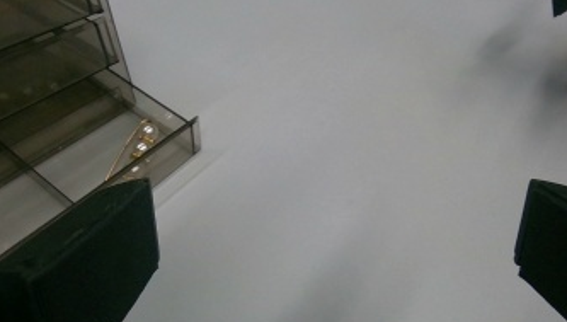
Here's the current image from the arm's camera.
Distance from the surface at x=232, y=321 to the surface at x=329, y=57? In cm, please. 23.7
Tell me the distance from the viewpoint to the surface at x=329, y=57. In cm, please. 33.1
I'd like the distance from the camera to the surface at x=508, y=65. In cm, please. 34.9
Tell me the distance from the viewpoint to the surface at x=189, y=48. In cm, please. 32.0
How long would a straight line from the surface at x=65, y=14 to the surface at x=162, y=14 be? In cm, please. 16.3
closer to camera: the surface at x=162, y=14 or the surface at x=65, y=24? surface at x=65, y=24
